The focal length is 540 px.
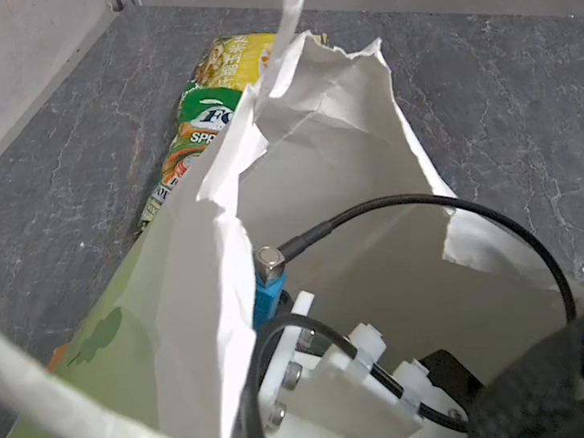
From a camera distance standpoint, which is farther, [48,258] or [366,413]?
[48,258]

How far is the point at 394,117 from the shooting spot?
0.189 meters

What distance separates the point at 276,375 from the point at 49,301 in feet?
1.140

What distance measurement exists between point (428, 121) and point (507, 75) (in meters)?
0.098

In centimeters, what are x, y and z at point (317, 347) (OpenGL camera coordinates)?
(0.7, -3.5, -16.2)

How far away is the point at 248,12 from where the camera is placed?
674 millimetres

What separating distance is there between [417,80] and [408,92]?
20mm

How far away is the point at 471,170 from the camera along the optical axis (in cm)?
47.1

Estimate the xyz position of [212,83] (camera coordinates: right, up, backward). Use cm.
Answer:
(-7.9, 12.4, -51.6)

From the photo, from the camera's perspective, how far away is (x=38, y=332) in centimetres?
41.3

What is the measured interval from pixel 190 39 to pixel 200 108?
199 mm

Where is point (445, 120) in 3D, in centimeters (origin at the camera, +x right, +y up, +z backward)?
(13.7, 8.6, -51.3)

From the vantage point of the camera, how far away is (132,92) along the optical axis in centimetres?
59.8

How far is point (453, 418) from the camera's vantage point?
0.161m

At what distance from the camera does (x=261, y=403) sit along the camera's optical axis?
0.140 meters

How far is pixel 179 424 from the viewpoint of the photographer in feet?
0.321

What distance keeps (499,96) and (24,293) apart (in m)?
0.456

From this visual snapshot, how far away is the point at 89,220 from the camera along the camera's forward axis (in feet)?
1.578

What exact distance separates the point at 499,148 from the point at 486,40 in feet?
0.502

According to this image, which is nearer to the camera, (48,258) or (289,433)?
(289,433)
